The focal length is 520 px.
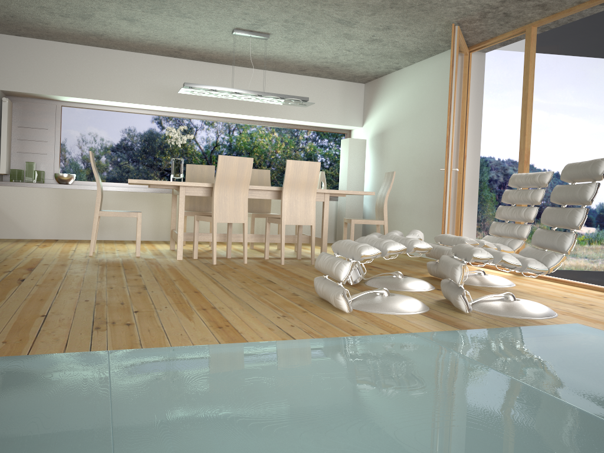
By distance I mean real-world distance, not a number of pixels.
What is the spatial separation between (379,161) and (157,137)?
125 inches

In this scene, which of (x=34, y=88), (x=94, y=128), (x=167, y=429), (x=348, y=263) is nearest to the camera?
(x=167, y=429)

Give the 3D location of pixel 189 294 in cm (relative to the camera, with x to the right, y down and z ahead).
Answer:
(-72, 54, 335)

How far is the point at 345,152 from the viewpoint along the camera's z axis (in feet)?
24.8

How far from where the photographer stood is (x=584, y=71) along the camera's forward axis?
4.51m

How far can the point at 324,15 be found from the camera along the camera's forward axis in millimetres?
5120

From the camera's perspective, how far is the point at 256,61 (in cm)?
698

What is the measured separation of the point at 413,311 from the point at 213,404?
5.75 feet

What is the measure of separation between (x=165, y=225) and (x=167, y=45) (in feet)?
7.57

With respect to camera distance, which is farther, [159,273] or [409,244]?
[159,273]

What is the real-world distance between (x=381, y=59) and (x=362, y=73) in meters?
0.76

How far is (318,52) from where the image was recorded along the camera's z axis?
6.42 metres

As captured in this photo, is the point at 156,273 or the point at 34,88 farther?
the point at 34,88

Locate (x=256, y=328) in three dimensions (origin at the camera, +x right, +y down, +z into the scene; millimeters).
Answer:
(-222, 577, 2570)

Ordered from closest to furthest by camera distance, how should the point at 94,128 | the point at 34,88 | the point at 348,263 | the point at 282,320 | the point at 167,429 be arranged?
the point at 167,429 → the point at 282,320 → the point at 348,263 → the point at 34,88 → the point at 94,128

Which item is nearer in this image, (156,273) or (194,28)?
(156,273)

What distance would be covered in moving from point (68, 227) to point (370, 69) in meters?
4.46

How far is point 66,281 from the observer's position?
11.9 ft

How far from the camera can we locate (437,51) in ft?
20.1

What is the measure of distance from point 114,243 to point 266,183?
2055mm

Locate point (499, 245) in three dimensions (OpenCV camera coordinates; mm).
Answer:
(1628, 283, 4315)

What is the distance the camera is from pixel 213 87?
560 centimetres

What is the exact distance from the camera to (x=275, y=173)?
7985 mm
